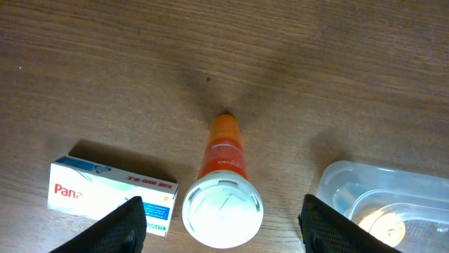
<question>If someone blew on the white Panadol box at (x=91, y=187) from the side facing away from the middle of the photo, which way would it drift in the image, left or right?</question>
<answer>right</answer>
<question>If you had to point to where the white Panadol box at (x=91, y=187) is, would you point right or left of centre?</question>
<answer>left</answer>
